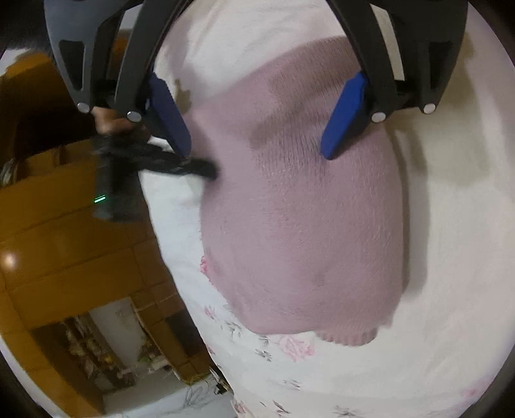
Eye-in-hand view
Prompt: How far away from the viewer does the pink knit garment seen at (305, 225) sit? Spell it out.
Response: Fourteen centimetres.

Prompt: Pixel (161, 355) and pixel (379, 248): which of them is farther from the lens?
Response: Pixel (161, 355).

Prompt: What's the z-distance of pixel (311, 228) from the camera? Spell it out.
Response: Fourteen centimetres.

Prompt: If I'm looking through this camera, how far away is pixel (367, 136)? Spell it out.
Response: Ten centimetres.

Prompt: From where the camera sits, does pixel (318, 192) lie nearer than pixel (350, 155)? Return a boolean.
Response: False

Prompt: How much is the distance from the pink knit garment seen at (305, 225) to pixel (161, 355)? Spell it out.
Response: Two hundred eighteen centimetres.

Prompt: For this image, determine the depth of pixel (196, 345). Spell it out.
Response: One hundred fifty centimetres.

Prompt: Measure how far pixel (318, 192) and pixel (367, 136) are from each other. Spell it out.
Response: Five centimetres.

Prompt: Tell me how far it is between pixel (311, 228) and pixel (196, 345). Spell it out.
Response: One hundred ninety-nine centimetres.

